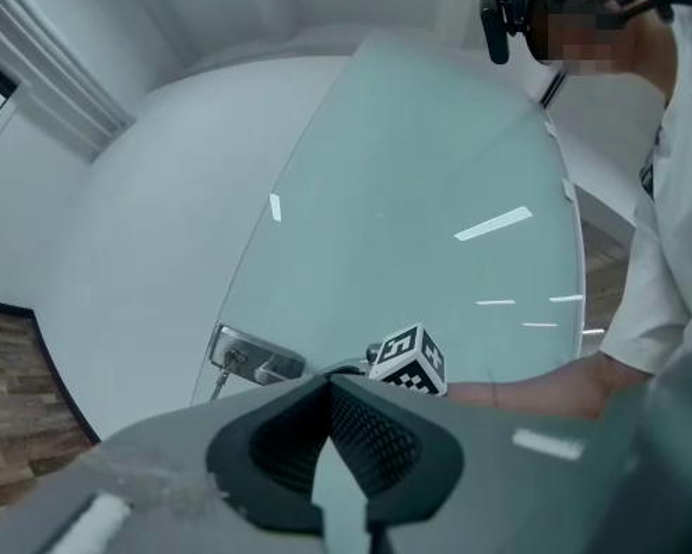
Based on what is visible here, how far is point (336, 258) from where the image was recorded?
0.494 m

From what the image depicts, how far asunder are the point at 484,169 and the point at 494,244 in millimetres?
238

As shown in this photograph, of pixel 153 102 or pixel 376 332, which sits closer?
pixel 376 332

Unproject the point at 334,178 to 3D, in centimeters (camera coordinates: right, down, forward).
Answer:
(-2.7, -26.9, 54.1)

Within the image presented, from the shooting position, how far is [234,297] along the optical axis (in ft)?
1.594

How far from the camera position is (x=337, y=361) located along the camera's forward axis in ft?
1.468

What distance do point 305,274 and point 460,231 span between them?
39.9 centimetres

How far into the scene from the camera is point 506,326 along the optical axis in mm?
452

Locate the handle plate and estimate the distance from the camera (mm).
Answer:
[256,357], 330 mm

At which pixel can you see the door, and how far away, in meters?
(427, 228), 0.503 meters

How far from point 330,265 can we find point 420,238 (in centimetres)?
22.5

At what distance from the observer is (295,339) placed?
1.504ft

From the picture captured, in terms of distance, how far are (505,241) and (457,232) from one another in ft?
0.465

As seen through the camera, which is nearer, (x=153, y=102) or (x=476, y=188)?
(x=476, y=188)

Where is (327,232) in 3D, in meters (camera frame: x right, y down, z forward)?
(-0.044, -0.108, 0.508)

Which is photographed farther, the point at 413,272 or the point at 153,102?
the point at 153,102

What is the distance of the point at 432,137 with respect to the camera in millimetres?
564

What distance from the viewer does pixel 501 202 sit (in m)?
0.516

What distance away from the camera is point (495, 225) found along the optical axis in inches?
19.74
